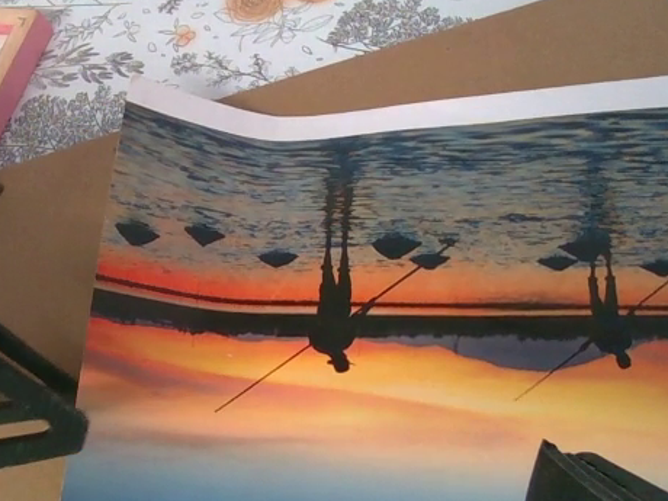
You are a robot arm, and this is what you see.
Camera-to-spot at pixel x=538, y=423 range? In cm, please.
27.3

What is the depth value of the spot at pixel x=433, y=389? In cm, please.
28.4

distance camera the spot at pixel x=352, y=140
In cm, please.
34.5

What's the z-distance of the spot at pixel x=597, y=231 from the camera? In cm, please.
30.7

Distance of the spot at pixel x=225, y=32 relative to the spot at pixel x=538, y=423? In cm, please.
28.8

Depth-wise, which is further back, the spot at pixel x=527, y=276 or the spot at pixel x=225, y=32?
spot at pixel x=225, y=32

